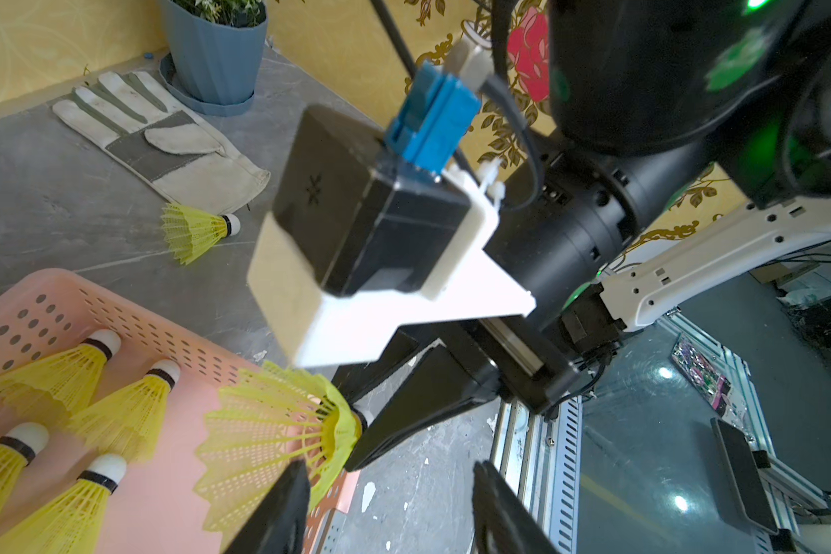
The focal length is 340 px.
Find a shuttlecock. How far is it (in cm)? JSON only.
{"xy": [47, 389], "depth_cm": 25.0}
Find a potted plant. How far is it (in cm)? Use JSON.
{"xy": [214, 28], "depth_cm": 42.1}
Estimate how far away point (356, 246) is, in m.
0.060
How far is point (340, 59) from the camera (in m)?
0.687
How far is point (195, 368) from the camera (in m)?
0.322
